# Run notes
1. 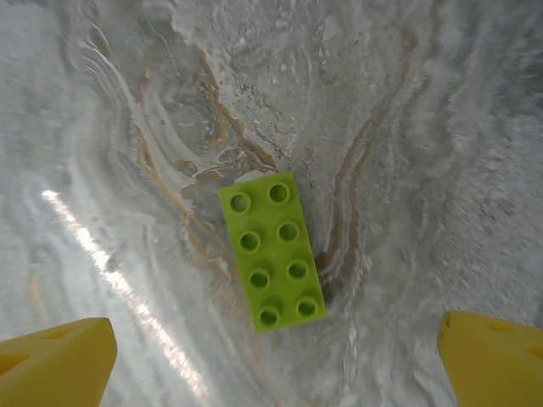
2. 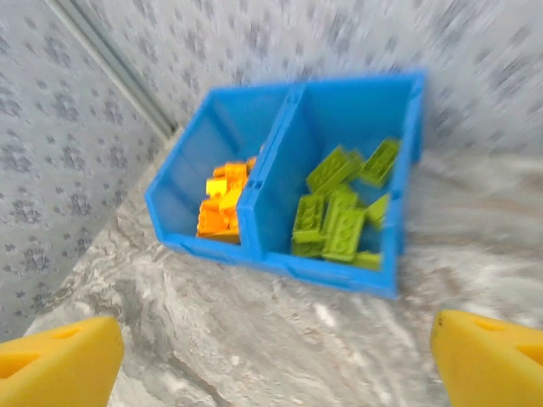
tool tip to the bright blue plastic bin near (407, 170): 26 cm
